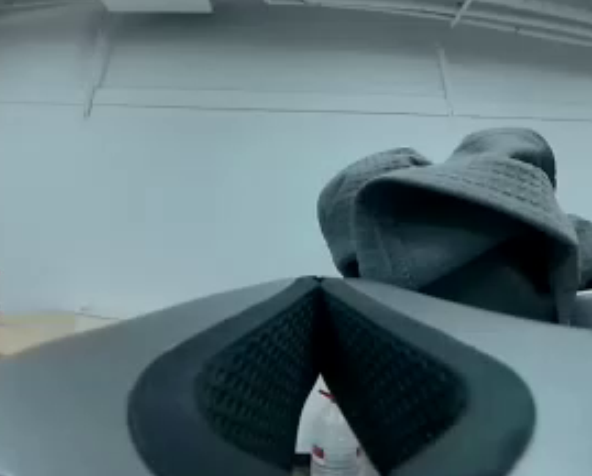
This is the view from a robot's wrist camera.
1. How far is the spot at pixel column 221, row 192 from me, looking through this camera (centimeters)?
213.2
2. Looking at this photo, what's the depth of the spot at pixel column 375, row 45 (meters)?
2.241
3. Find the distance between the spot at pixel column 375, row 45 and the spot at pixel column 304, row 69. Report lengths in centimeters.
62.5
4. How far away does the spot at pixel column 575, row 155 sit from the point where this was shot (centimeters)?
214.5
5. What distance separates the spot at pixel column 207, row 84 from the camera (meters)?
2.206
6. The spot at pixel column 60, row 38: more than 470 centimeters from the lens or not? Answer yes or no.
No.
